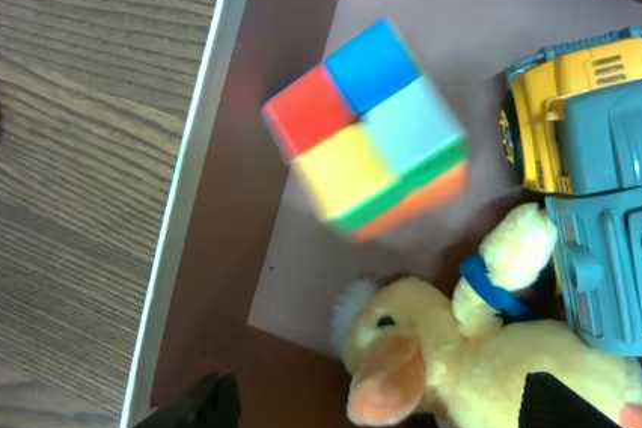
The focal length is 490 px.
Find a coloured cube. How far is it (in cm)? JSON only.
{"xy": [363, 124], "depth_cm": 15.7}
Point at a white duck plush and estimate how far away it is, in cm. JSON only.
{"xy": [433, 357], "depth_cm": 16.9}
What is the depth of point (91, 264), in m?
0.249
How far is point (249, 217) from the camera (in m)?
0.192
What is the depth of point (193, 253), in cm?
15.2
